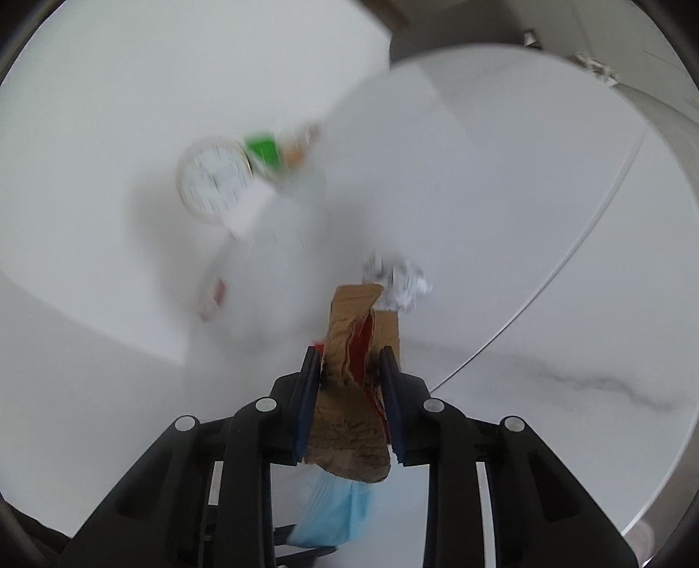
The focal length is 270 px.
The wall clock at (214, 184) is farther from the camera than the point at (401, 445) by 651 millimeters.
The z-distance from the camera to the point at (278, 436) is 68 millimeters.
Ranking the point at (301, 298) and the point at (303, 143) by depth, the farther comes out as the point at (303, 143).
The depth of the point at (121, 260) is 721 millimeters.
